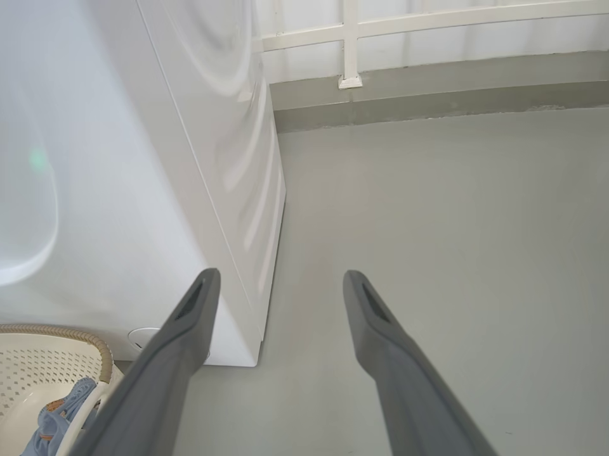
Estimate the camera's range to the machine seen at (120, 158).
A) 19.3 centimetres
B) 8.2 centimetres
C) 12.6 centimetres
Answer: A
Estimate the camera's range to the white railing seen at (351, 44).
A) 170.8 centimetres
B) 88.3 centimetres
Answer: B
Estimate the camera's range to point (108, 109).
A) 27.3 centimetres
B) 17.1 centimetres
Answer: B
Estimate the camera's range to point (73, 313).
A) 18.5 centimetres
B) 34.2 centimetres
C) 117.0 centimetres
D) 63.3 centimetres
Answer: B
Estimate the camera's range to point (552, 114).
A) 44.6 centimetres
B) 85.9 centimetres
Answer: B
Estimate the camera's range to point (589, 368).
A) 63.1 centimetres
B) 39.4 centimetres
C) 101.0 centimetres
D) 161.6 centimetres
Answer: B
